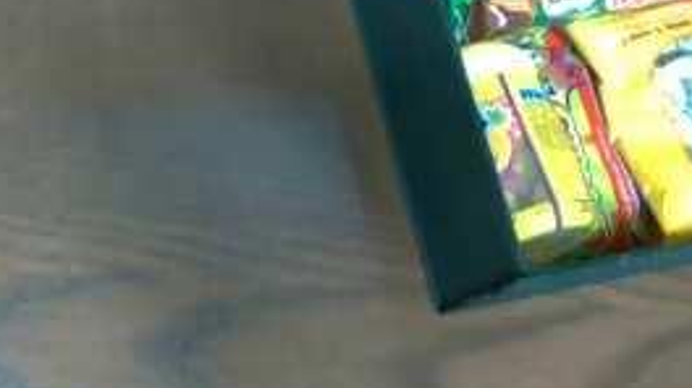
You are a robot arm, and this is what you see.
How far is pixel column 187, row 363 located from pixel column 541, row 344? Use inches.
6.5 inches

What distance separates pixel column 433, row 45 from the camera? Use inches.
14.3 inches

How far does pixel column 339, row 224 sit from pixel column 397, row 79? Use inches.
2.8 inches

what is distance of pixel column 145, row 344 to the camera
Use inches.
14.2 inches

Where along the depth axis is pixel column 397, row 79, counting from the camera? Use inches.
15.8 inches

